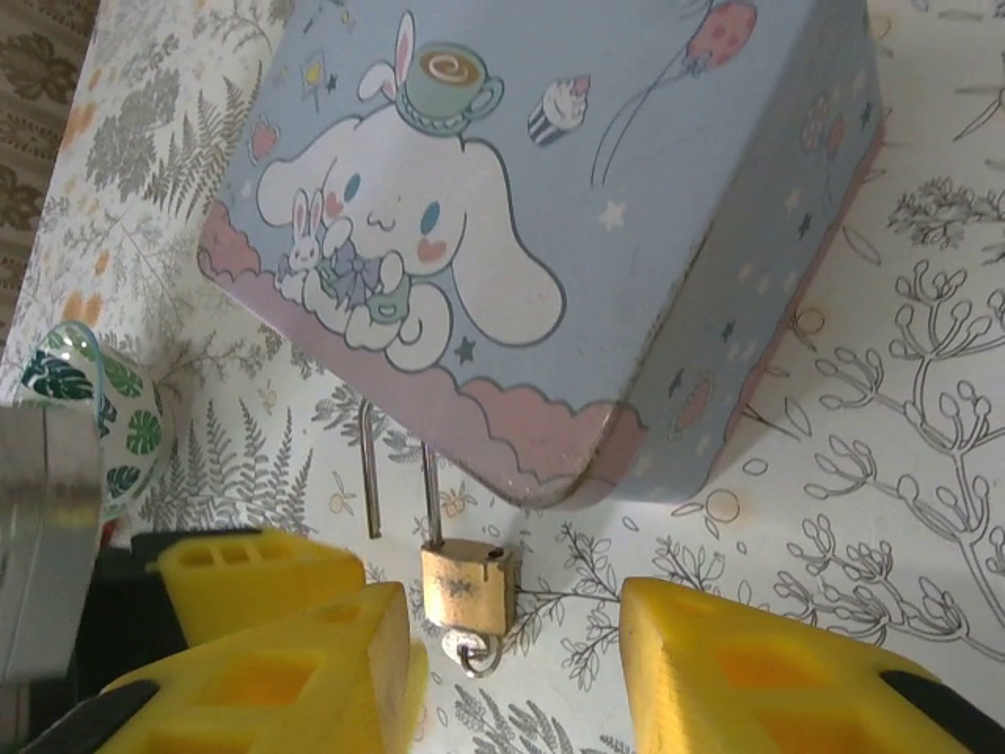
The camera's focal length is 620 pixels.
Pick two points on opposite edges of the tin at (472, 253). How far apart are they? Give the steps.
Actual size ≈ 19.0 cm
Edge pixels: (198, 253), (820, 253)
Apparent size = 820 − 198 = 622 px
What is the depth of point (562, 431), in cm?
11.6
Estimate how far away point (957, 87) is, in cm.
15.3
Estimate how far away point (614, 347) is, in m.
0.11
